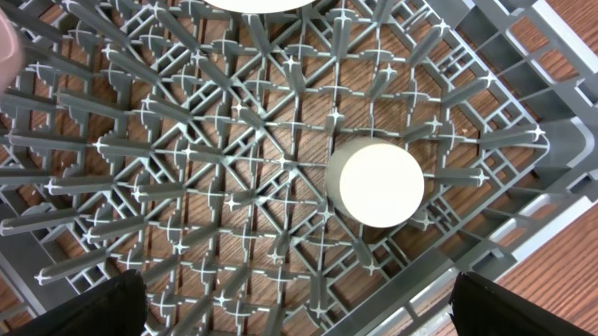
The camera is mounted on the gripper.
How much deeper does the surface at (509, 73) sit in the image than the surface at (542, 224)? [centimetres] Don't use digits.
Seven centimetres.
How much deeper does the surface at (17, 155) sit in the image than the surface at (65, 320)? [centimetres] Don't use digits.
Twenty-eight centimetres.
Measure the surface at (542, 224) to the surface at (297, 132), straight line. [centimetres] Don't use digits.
Twenty-two centimetres.
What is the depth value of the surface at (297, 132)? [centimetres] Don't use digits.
Thirty-four centimetres.
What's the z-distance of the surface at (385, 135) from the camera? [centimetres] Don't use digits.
Thirty-two centimetres.
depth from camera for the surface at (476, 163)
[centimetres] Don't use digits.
Thirty-two centimetres.
